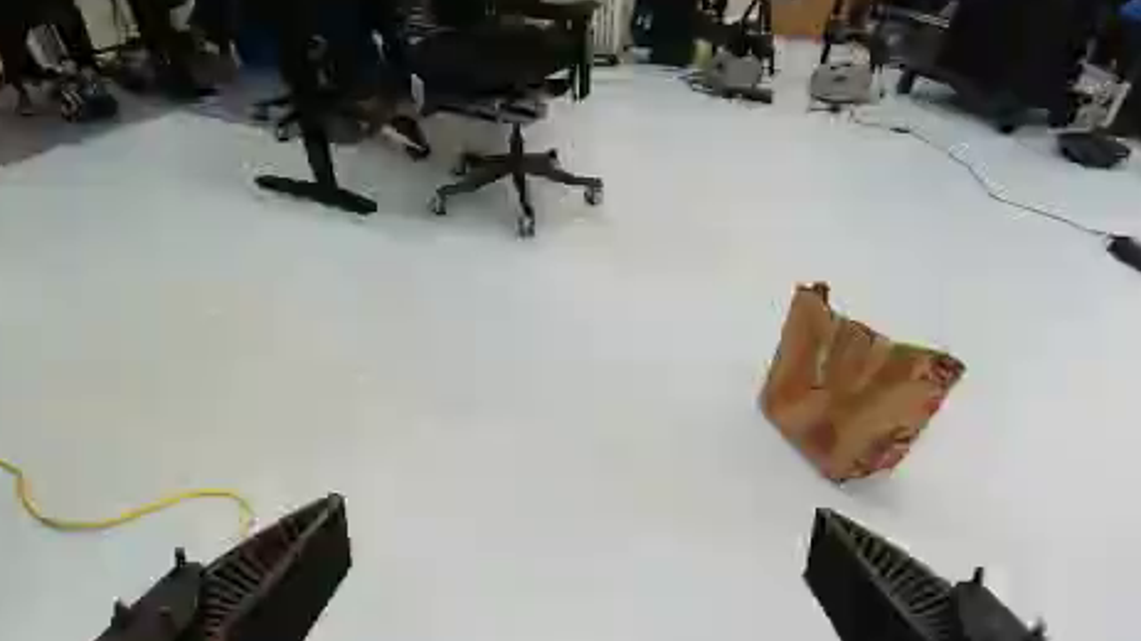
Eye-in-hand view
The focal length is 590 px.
* **true width of the creased brown paper bag:** 0.34 metres.
